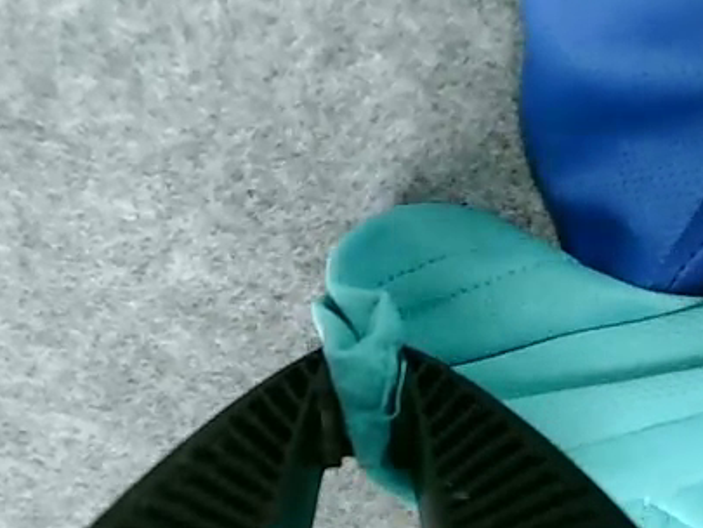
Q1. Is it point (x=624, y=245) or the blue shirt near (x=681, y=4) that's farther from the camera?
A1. Point (x=624, y=245)

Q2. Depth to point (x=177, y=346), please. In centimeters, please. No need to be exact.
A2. 17 cm

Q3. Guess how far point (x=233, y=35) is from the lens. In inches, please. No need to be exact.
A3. 5 in

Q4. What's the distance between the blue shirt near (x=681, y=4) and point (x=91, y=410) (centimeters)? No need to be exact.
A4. 14 cm

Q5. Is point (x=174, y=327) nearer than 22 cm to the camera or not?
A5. Yep

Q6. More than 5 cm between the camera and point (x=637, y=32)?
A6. Yep

